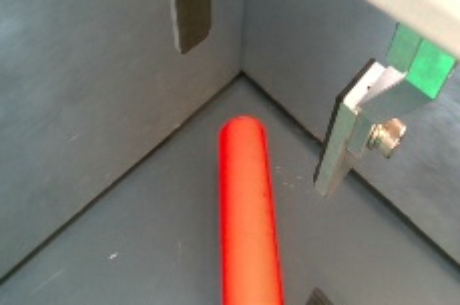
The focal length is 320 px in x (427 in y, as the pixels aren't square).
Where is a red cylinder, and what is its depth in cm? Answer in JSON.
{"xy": [252, 281], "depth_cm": 24.3}
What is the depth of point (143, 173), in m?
0.347
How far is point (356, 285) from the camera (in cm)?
29.1
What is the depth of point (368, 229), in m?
0.316
